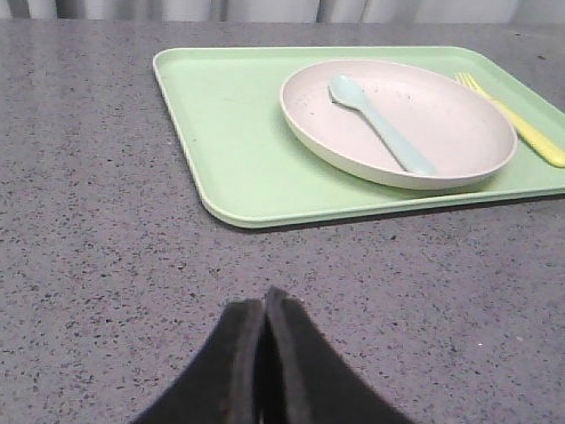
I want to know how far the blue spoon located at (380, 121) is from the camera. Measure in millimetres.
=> Around 492 millimeters.
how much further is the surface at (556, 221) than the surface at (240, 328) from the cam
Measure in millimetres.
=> Roughly 330 millimeters.
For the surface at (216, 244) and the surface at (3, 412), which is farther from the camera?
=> The surface at (216, 244), by depth.
